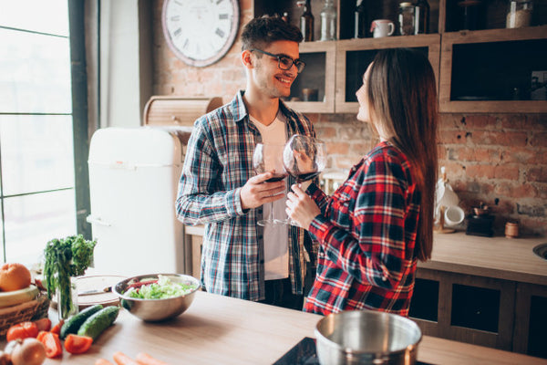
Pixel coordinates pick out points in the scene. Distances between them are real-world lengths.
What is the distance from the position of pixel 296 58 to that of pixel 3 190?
7.39 ft

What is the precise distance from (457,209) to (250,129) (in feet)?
4.89

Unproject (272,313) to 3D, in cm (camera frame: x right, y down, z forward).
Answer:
(0, 38, 138)

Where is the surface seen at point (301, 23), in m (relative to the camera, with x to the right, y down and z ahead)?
(0.18, -1.01, 3.02)

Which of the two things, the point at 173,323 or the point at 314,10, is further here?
the point at 314,10

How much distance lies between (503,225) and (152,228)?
209 centimetres

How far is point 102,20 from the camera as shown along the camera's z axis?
141 inches

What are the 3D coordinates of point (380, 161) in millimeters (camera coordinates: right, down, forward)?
(260, -50, 1155)

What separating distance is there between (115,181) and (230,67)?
1.14 meters

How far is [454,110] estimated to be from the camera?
246 centimetres

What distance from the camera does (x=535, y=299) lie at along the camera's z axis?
2.07m

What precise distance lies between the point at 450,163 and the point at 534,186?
0.46 meters

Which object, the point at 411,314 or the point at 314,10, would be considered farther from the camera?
the point at 314,10

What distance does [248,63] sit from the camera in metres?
1.93

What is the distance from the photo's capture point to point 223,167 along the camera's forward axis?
72.8 inches

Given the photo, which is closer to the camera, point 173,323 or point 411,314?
point 173,323

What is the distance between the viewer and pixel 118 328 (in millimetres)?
1263

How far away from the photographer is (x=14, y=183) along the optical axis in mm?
3164

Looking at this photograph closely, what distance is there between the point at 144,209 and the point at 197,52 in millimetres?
1287

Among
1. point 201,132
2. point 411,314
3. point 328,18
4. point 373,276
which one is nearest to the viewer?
point 373,276

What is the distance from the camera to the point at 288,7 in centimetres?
318

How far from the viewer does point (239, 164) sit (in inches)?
72.9

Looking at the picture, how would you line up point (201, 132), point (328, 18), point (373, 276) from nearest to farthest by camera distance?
point (373, 276), point (201, 132), point (328, 18)
